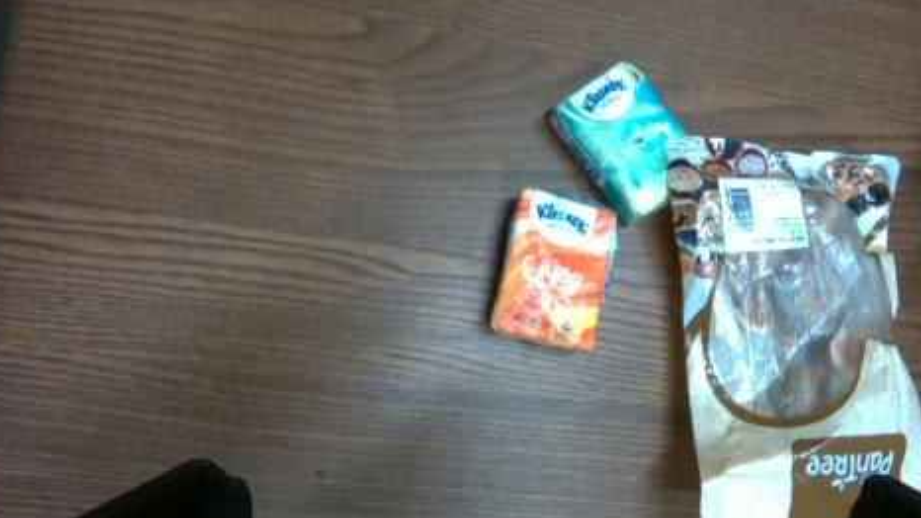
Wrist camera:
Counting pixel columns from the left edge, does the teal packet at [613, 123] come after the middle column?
Yes.
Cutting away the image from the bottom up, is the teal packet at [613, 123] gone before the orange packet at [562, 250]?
No.
